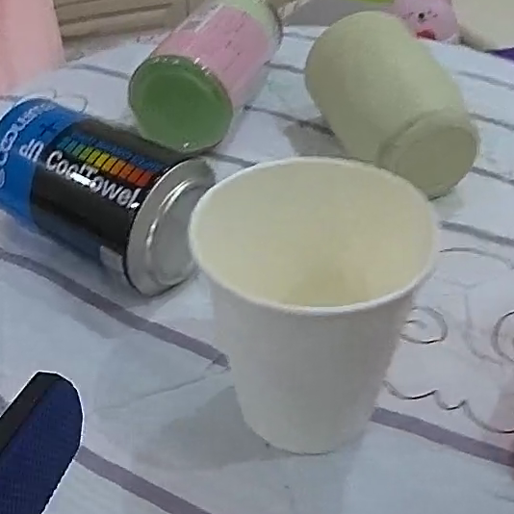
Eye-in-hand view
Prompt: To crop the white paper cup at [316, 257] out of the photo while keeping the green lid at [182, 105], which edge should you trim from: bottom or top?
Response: Bottom

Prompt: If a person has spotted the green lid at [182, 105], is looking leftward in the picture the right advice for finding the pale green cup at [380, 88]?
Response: No

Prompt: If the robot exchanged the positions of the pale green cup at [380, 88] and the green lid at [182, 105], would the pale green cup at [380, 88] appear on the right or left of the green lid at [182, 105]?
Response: Left

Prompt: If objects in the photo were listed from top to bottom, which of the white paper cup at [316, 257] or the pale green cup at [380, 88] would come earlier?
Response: The pale green cup

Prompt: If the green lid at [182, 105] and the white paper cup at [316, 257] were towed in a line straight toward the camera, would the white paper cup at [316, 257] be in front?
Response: Yes

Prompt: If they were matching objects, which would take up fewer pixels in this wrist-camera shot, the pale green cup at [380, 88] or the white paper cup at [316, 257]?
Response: The pale green cup

